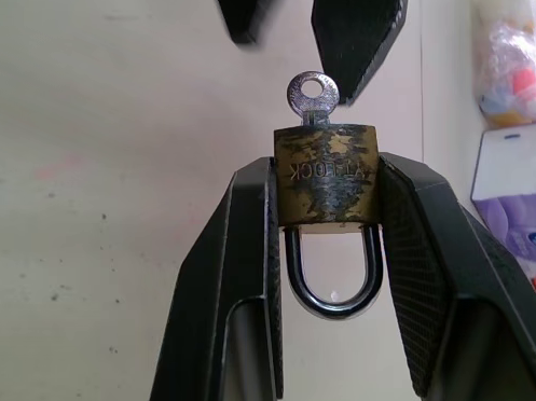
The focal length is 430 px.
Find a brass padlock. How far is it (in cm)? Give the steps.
Position in the image: (327, 162)
Edge pixels: (323, 74), (332, 318)
Span in the image = √((332 - 323)² + (318 - 74)²) = 244 px
Actual span ≈ 5.6 cm
Depth = focal length × actual span / span in the image = 430 × 5.6 / 244 = 9.9 cm
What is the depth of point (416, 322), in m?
0.069
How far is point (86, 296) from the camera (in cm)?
13.9
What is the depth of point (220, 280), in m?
0.062
